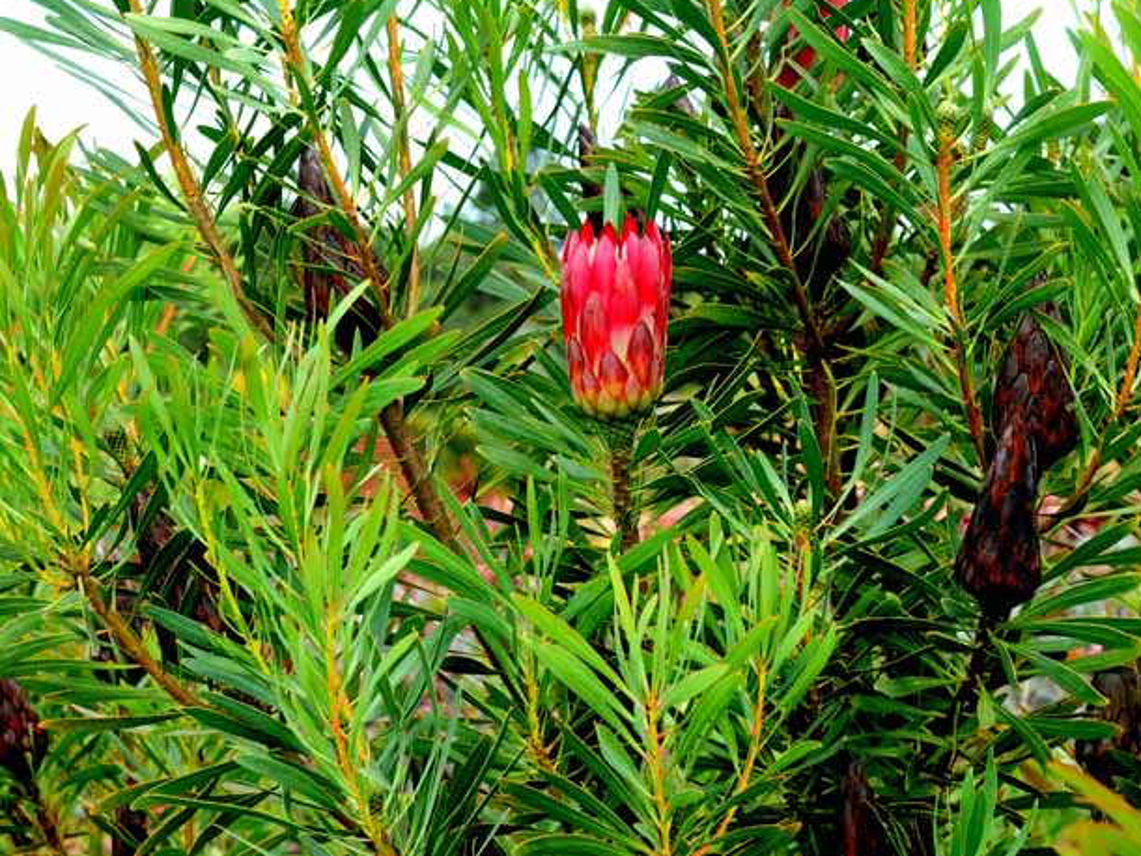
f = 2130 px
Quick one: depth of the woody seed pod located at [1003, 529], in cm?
around 100.1cm
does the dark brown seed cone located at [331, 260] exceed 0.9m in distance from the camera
yes
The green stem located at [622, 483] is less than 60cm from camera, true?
no
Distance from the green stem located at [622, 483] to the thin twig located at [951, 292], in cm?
around 19.1cm
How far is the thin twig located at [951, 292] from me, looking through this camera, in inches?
around 41.5in
